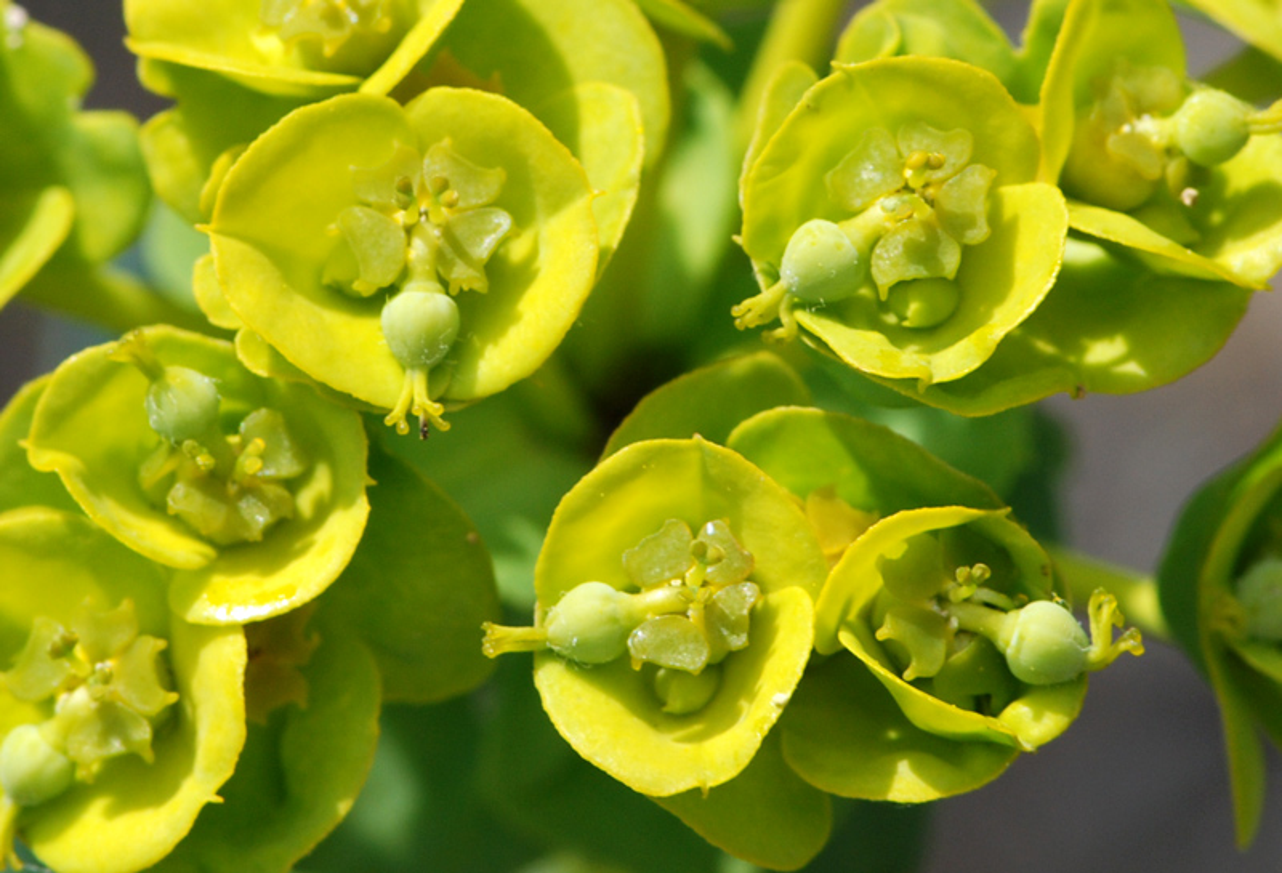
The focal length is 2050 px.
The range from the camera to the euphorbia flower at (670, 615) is 7.2 centimeters.
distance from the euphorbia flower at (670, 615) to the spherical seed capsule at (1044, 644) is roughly 1.3 centimeters
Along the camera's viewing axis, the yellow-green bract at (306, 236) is 7.5 centimeters out.
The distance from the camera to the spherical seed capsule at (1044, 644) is 7.0 centimeters.
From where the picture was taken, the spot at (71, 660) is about 7.6 centimeters away.
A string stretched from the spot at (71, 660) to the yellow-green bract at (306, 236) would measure 1.8 centimeters.
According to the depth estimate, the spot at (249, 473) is 7.5 centimeters from the camera.
